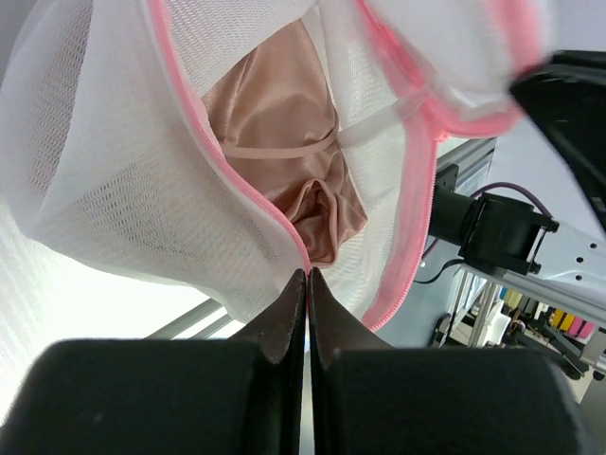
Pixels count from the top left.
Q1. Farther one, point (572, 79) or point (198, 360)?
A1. I think point (572, 79).

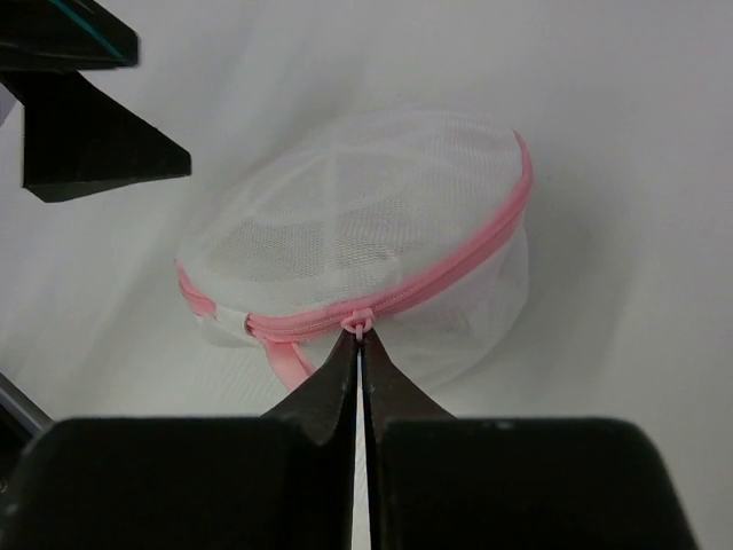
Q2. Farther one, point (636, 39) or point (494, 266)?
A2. I think point (636, 39).

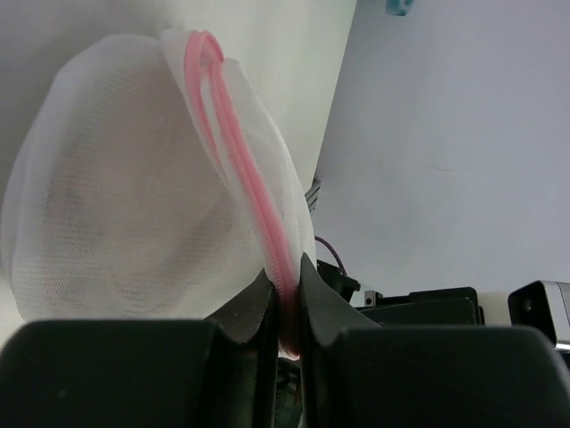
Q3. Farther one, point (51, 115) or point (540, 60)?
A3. I think point (540, 60).

